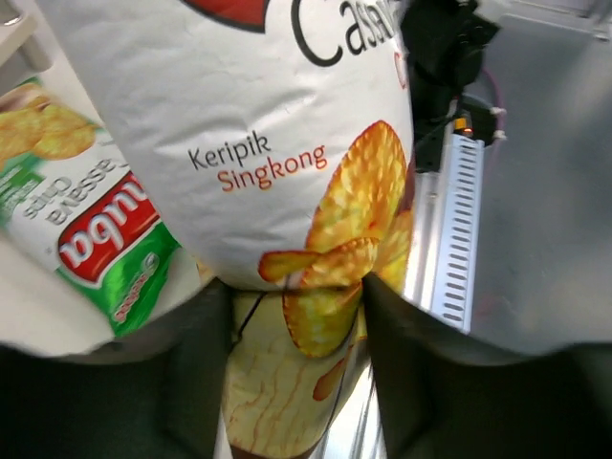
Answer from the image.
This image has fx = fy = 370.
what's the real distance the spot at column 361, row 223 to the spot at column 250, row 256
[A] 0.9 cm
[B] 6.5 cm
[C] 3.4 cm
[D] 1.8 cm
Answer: [C]
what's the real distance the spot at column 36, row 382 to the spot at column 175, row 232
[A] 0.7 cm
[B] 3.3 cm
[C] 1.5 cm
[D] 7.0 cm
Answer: [D]
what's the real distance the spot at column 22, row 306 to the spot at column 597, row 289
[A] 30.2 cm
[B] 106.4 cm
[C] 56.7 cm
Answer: [C]
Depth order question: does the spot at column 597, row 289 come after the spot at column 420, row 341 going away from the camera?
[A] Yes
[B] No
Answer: [A]
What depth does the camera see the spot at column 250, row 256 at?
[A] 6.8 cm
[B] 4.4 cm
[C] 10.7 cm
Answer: [C]
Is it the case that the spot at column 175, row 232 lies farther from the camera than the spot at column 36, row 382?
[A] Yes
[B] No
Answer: [A]
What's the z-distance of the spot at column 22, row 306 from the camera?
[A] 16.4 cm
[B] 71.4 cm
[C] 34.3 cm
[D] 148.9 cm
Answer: [C]
